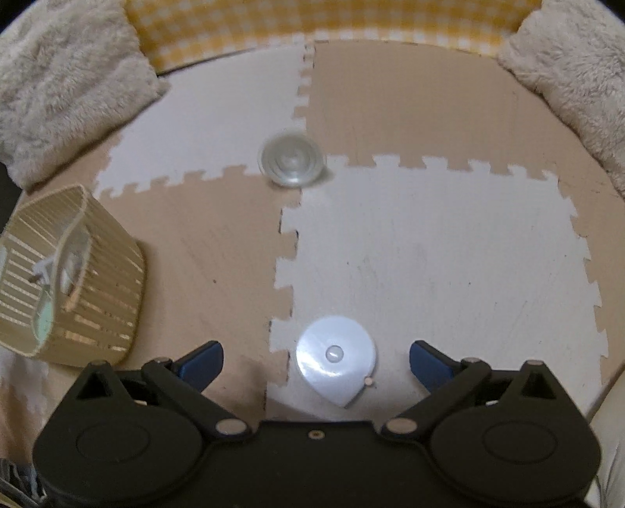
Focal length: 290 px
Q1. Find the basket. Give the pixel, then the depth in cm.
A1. 77,274, 14.3 centimetres

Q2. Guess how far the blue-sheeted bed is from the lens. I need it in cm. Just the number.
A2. not visible

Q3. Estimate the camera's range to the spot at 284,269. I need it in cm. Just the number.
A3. 22.2

